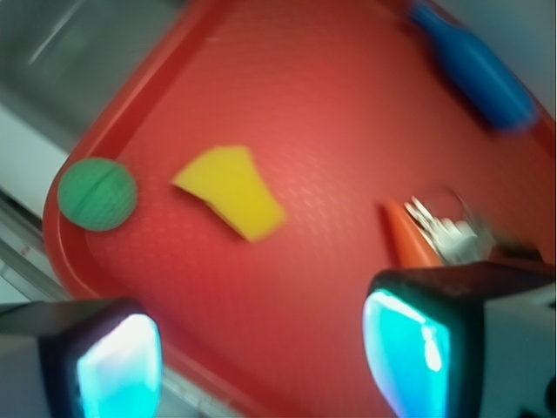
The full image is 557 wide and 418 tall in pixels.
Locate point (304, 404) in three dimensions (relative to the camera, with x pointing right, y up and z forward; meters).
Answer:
(0.026, -0.126, 0.183)

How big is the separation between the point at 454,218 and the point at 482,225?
0.024m

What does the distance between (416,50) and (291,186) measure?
146 mm

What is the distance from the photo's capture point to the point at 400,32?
210mm

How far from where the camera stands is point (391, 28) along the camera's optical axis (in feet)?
0.687

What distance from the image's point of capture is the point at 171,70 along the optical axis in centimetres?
18.9

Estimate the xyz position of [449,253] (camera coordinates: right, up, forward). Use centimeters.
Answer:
(12.6, -2.8, 19.0)

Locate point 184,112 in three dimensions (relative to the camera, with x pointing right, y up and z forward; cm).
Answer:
(-5.3, 6.7, 19.1)

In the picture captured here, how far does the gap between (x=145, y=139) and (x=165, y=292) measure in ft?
0.328

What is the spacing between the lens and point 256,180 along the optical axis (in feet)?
0.616

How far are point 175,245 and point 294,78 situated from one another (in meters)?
0.140

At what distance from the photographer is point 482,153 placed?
208mm

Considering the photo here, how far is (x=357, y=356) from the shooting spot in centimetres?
18.9

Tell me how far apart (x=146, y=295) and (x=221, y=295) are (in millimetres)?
47

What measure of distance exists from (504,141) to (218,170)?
0.222 meters

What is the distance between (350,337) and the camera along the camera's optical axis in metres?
0.189

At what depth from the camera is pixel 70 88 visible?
0.648 feet

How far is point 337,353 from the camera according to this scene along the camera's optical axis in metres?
0.188
